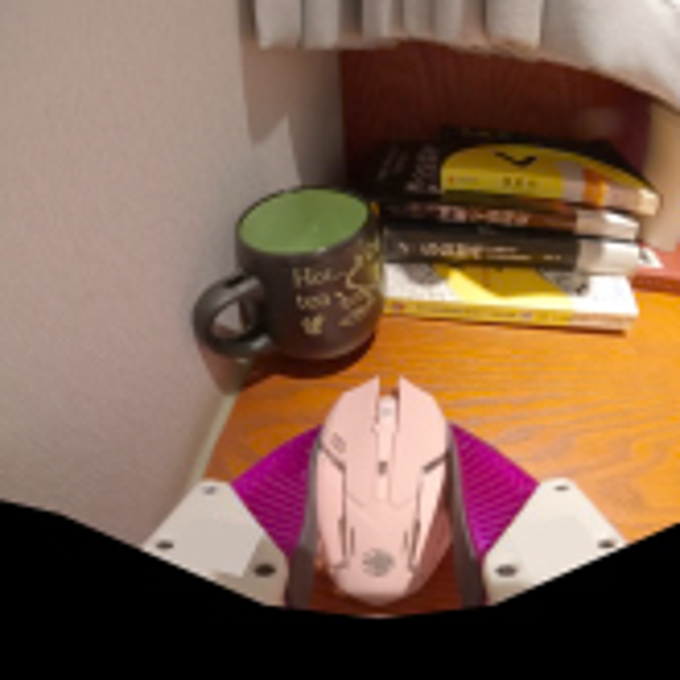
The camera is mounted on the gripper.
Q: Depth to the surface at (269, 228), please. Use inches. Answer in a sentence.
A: The surface at (269, 228) has a depth from the camera of 7.6 in.
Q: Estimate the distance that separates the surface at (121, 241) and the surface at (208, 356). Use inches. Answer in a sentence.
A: The surface at (121, 241) and the surface at (208, 356) are 3.8 in apart.
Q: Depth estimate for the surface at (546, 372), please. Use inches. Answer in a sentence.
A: From the viewpoint of this photo, the surface at (546, 372) is 8.7 in away.
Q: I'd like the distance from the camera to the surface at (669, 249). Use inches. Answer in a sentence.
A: From where the picture was taken, the surface at (669, 249) is about 9.9 in away.
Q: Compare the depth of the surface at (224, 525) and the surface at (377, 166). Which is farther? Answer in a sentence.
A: Measured from the camera, the farther of the surface at (224, 525) and the surface at (377, 166) is the surface at (377, 166).
